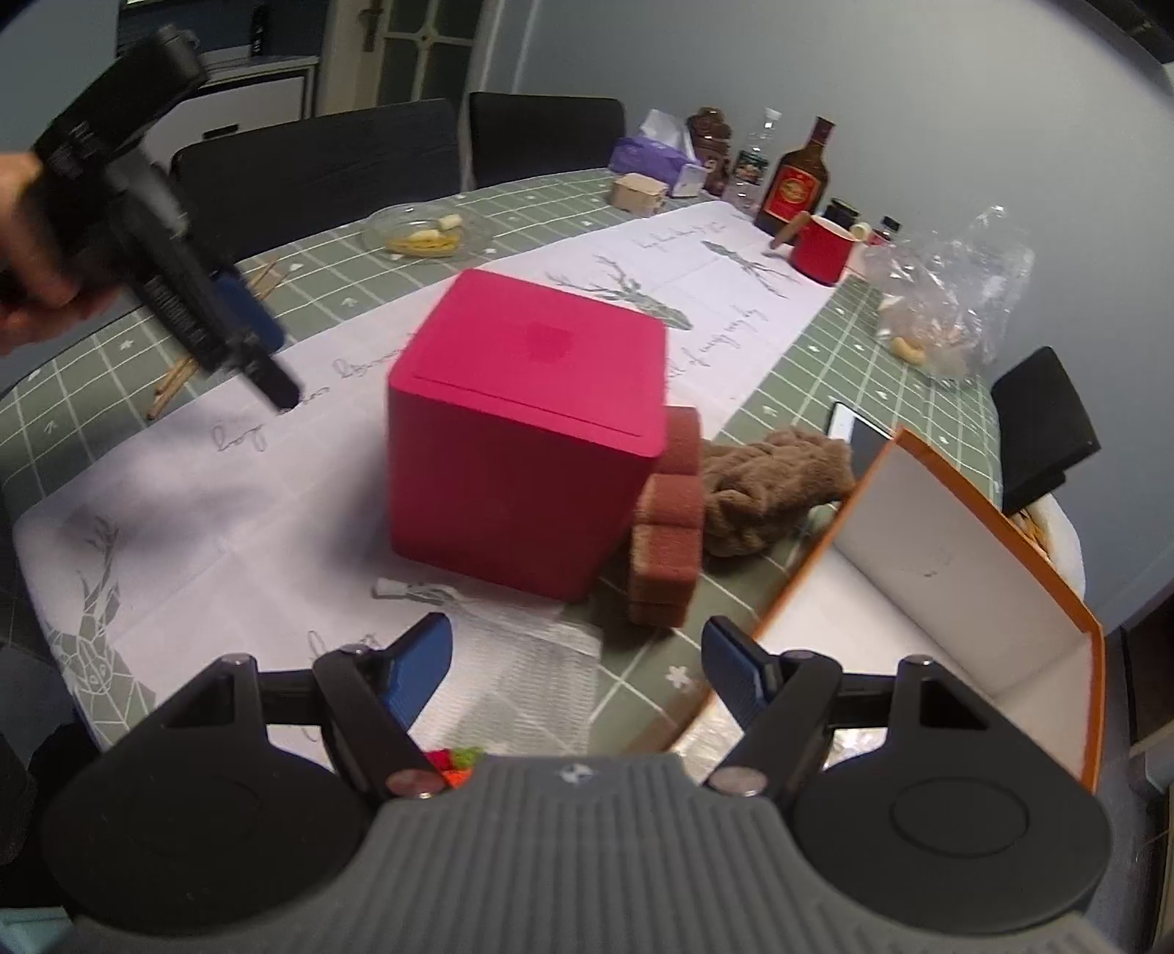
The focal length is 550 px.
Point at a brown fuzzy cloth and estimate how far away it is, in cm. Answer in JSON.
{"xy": [778, 483], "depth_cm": 30.6}
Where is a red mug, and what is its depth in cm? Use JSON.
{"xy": [825, 248], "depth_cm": 72.3}
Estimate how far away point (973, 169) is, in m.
0.684
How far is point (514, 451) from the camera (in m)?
0.221
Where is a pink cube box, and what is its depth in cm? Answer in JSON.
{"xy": [527, 433], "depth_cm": 21.4}
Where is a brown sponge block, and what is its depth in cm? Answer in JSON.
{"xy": [668, 536], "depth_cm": 25.9}
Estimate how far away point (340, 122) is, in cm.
50.2
